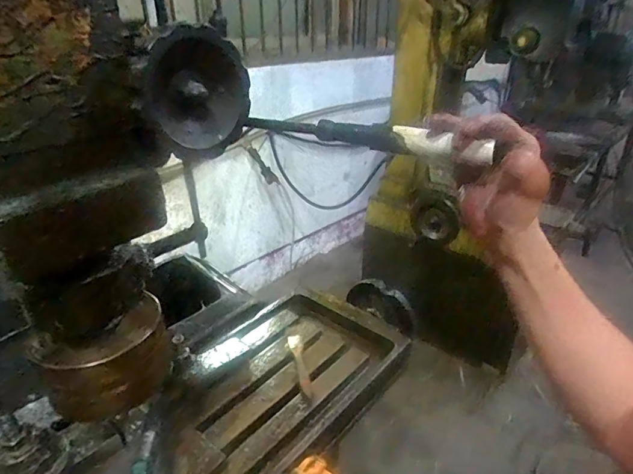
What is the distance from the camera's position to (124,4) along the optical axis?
33.3 centimetres

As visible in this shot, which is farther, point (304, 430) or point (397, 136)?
point (304, 430)

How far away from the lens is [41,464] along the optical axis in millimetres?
422

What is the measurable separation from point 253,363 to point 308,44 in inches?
73.59

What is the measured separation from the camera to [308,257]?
257.7 centimetres

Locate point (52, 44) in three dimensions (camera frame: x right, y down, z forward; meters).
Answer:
(-0.175, -0.127, 0.281)

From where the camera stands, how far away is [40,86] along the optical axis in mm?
283

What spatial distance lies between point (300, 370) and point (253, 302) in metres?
0.188

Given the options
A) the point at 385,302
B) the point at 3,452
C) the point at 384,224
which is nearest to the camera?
the point at 3,452

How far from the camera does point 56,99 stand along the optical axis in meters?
0.292

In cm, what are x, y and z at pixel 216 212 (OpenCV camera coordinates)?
(-46.0, -11.3, 196.3)

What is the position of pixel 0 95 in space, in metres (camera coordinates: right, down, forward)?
(-0.200, -0.090, 0.270)

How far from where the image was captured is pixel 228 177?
1.933 m

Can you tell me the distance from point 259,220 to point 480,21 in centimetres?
131.7

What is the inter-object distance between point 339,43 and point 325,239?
1122mm

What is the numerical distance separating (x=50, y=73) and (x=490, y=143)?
0.334 m

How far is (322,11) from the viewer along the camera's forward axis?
206.4cm

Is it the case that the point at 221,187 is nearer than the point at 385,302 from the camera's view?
No

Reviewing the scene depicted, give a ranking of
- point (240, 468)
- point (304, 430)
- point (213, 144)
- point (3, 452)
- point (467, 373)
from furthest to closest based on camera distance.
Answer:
point (467, 373) > point (304, 430) > point (240, 468) > point (3, 452) > point (213, 144)

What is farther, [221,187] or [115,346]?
[221,187]

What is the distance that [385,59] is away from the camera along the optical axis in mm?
2337

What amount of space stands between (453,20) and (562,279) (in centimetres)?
127.9

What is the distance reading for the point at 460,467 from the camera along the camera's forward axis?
1409mm
